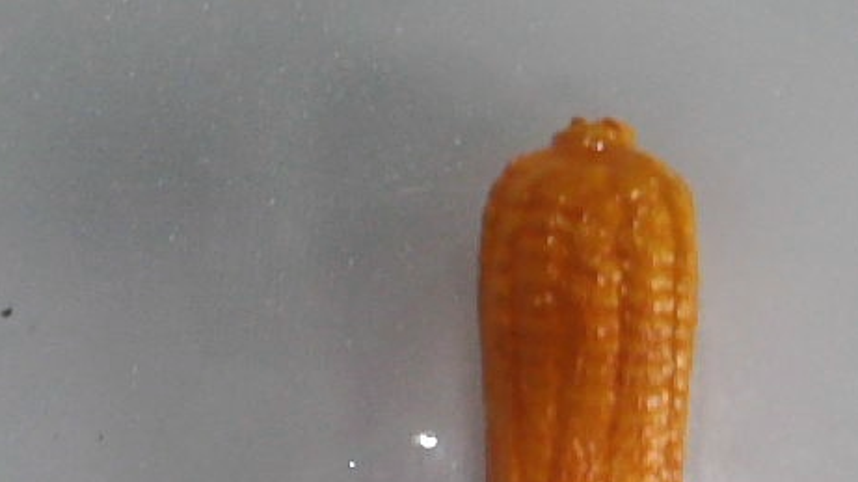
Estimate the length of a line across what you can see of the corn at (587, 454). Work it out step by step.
Real size ≈ 3.7 cm
Endpoints: (488, 454), (683, 454)
Apparent size = 683 - 488 = 195 px
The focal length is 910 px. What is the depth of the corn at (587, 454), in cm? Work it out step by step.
Depth = focal length · real size / apparent size = 910 · 3.7 / 195 = 17.3 cm
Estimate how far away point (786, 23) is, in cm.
20.4
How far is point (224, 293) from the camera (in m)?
0.209
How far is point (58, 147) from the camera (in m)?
0.205
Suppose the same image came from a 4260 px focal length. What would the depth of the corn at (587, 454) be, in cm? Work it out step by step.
Depth = focal length · real size / apparent size = 4260 · 3.7 / 195 = 80.8 cm
